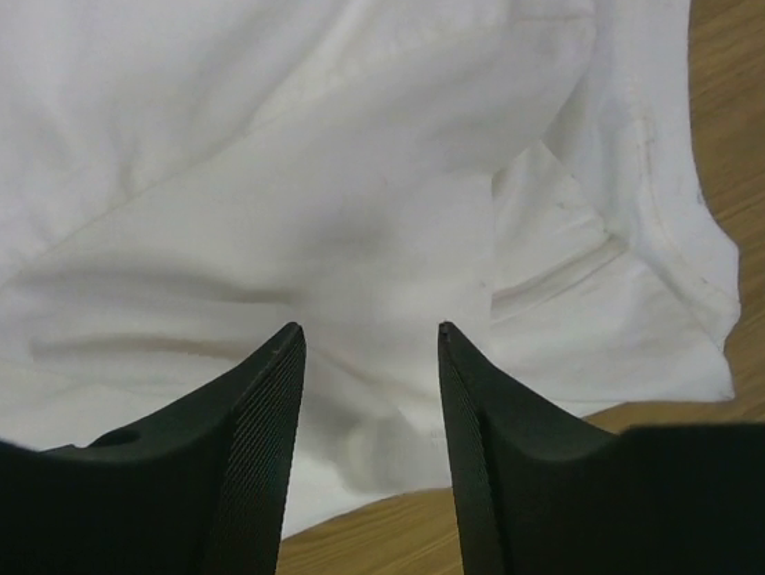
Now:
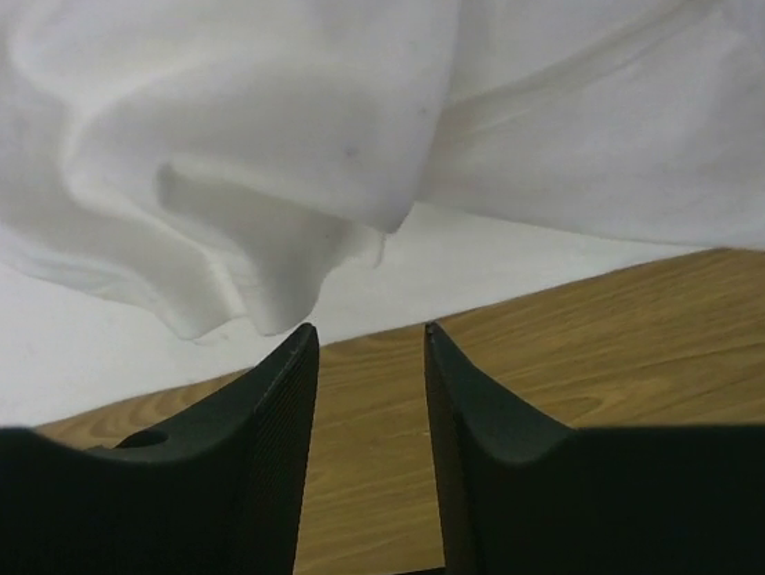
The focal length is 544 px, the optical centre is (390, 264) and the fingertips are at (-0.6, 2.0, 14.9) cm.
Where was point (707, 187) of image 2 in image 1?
[639, 360]
